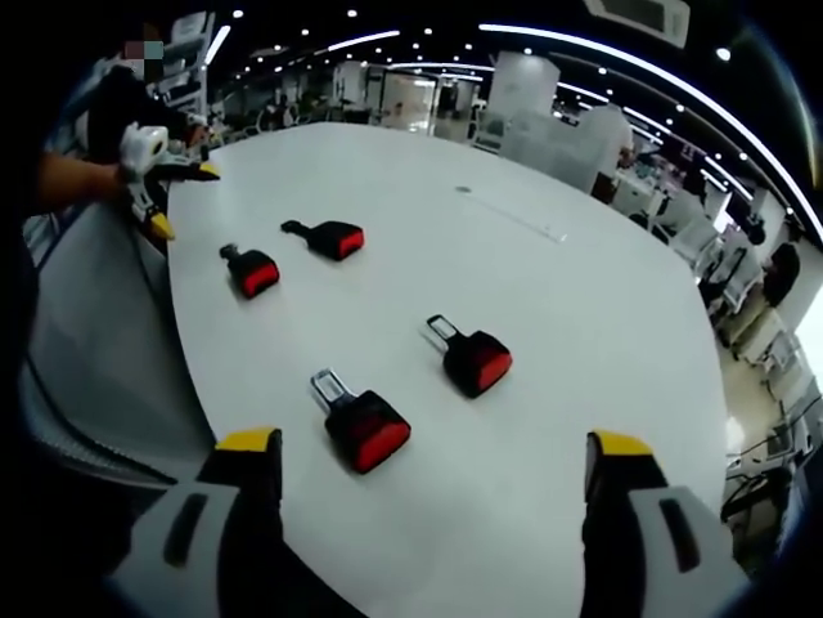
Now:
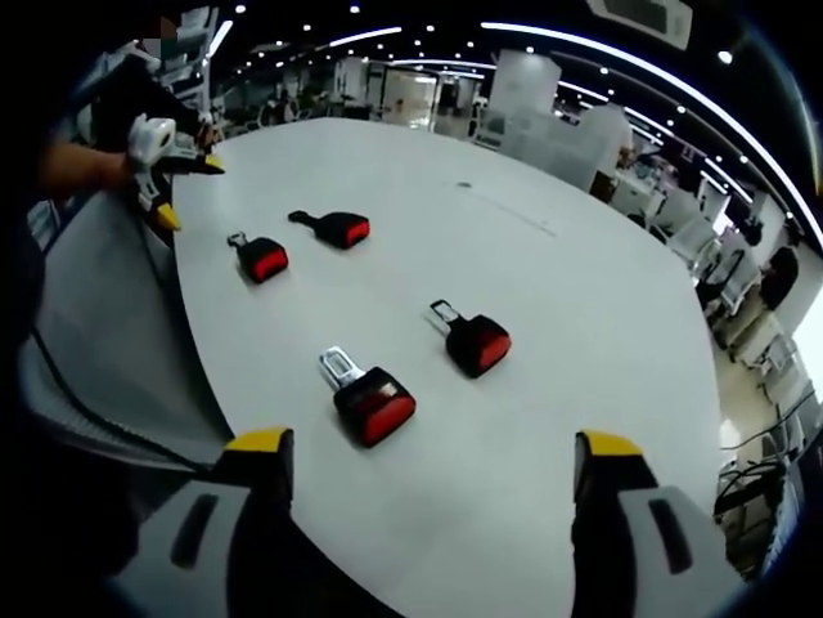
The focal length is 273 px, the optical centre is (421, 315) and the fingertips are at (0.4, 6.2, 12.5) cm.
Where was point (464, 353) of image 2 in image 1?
[463, 372]
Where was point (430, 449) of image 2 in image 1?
[427, 471]
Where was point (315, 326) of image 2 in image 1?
[307, 342]
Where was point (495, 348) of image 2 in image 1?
[495, 366]
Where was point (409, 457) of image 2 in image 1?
[405, 481]
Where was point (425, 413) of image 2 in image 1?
[420, 437]
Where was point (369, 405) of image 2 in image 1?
[362, 430]
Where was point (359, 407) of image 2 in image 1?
[351, 432]
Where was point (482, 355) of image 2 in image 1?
[482, 375]
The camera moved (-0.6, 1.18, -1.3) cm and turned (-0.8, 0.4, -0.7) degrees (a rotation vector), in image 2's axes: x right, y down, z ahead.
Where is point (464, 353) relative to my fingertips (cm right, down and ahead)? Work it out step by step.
Same point in image 1: (463, 372)
Lens distortion: too large to triangulate
Depth ≈ 23.4 cm
Right of the camera = (x − centre x) × depth ÷ focal length = (464 − 421) × 23.4 ÷ 273 = 3.7 cm
Down from the camera = (y − centre y) × depth ÷ focal length = (353 − 315) × 23.4 ÷ 273 = 3.3 cm
Offset = (right, down, depth) − fingertips = (3.7, 3.3, 23.4) − (0.4, 6.2, 12.5) = (3.3, -2.9, 10.9) cm
Would closing now pinch that exact spot? no
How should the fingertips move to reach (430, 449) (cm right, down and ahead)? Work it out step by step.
Same point in image 1: (427, 471)
Lens distortion: too large to triangulate
Depth ≈ 18.9 cm
Right of the camera ≈ 0.7 cm
Down from the camera ≈ 10.2 cm
Offset = (right, down, depth) − fingertips = (0.7, 10.2, 18.9) − (0.4, 6.2, 12.5) = (0.3, 4.0, 6.4) cm
Would closing now pinch that exact spot? no
